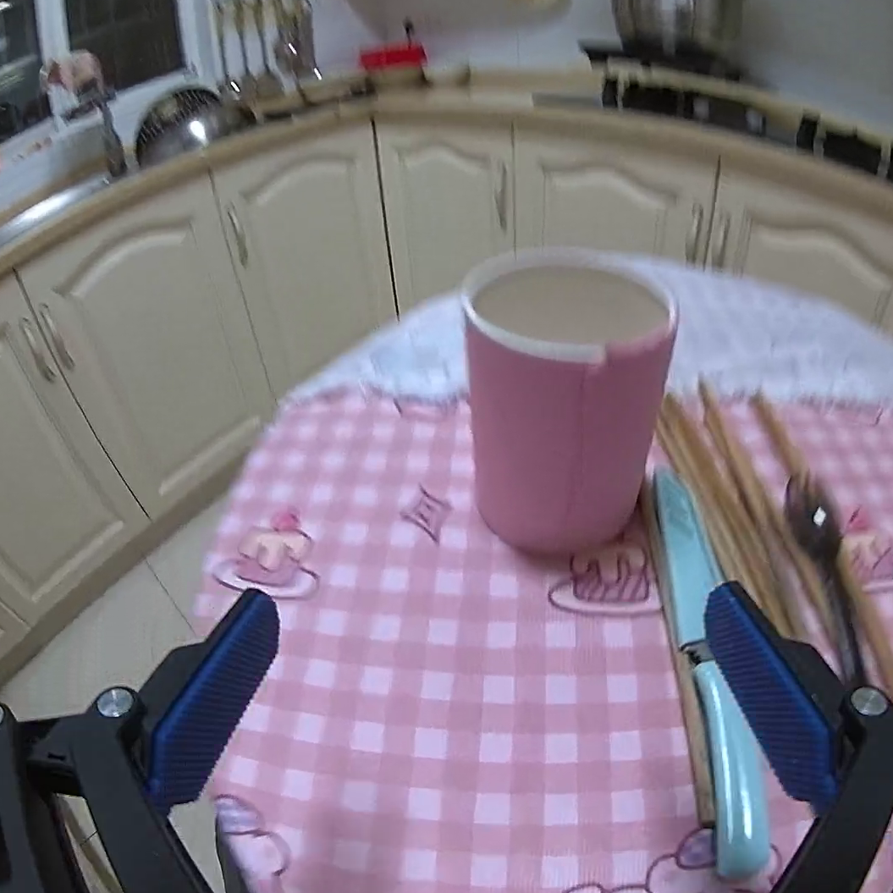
open gripper how much for the pink cup? [centimetres]
Answer:
About 7.5 cm.
Along whichever side is longest, how long is the pink cup? [centimetres]
Answer:
It's 13.5 cm long.
Estimate the camera's range to the pink checked cloth. [centimetres]
Answer:
The pink checked cloth sits about 16.1 cm away.
What's the distance to the pink cup from the camera position? [centimetres]
Answer:
I'd say 20.0 cm.
